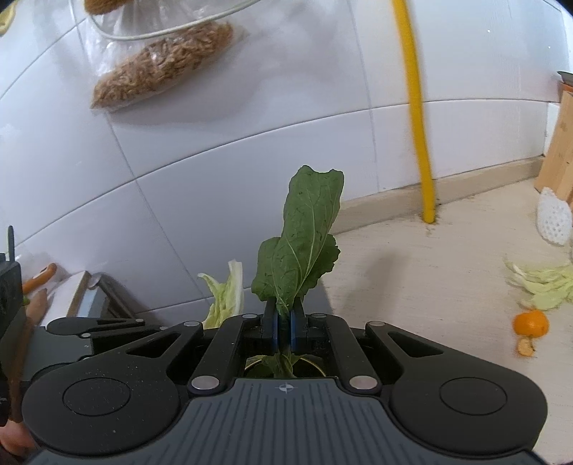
I'd like the distance from the camera to the counter at (411, 271). Use centimetres. Reply in plain English.
Somewhere near 30.2 cm.

Give the depth of the point at (350, 244) relative to the camera. Use centimetres. Reply in plain English.
The depth is 36.8 cm.

What's the spatial distance between the yellow pipe at (417, 118) and the counter at (411, 271)? Use centimetres. Reply in plain English.
My estimate is 20.1 cm.

Along the viewing direction, how far away is the point at (166, 258)? Use centimetres. Reply in plain English.
Depth: 40.1 cm.

What's the depth to the yellow pipe at (417, 118)? Use centimetres. Reply in plain English.
Approximately 29.7 cm.

Distance of the point at (279, 82) from the lens? Use centimetres. Reply in plain English.
Somewhere near 27.3 cm.

How far off is the point at (141, 347) from whoever took this picture? Use centimetres. Reply in plain English.
6.9 cm.

In this picture, how far from the camera is the point at (120, 395)? Use centimetres. Reply in plain English.
Looks like 4.4 cm.

